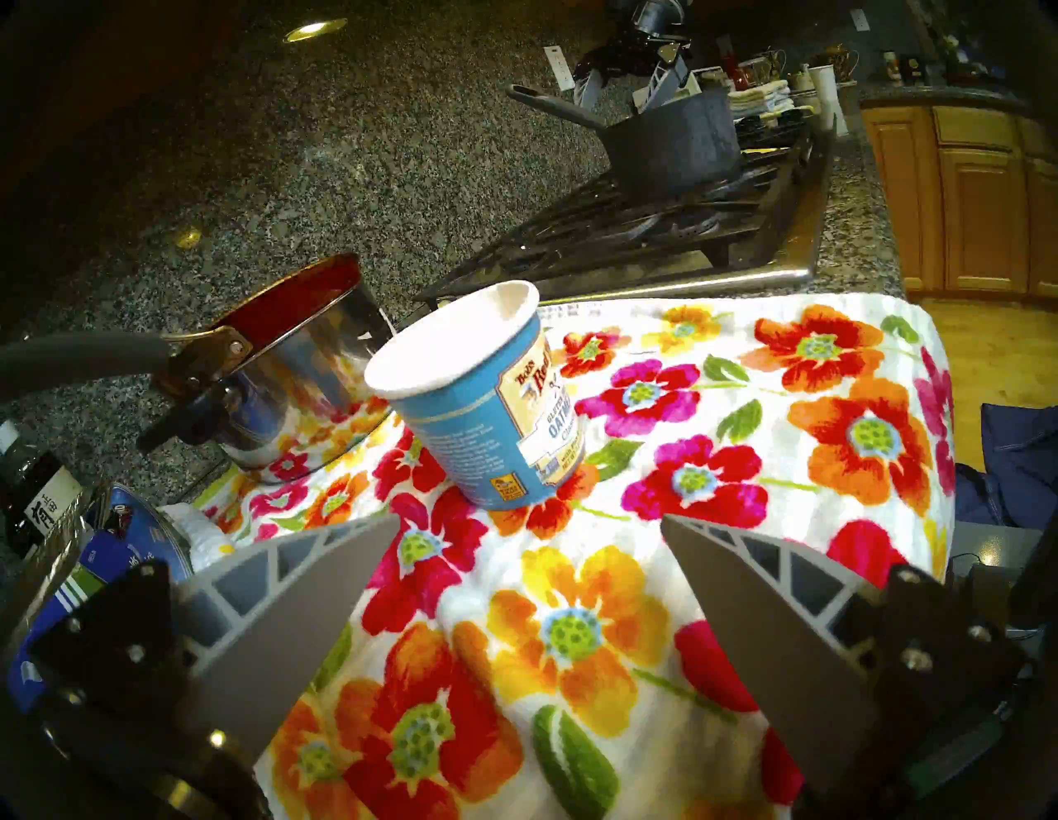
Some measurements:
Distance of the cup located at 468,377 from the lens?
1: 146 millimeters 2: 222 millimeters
1
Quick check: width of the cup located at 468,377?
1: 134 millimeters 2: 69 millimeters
2
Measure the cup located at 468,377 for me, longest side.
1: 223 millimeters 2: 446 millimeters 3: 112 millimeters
3
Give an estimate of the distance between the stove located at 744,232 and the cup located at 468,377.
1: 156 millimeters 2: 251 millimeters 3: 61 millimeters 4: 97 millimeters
2
